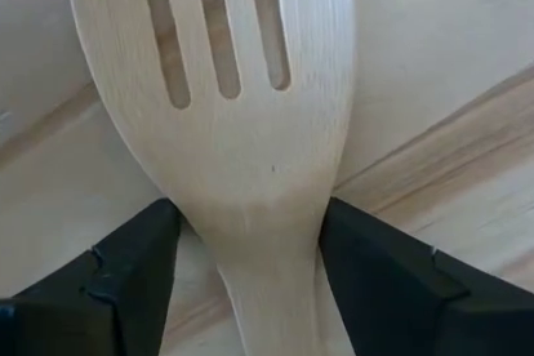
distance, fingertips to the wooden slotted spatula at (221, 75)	4 cm
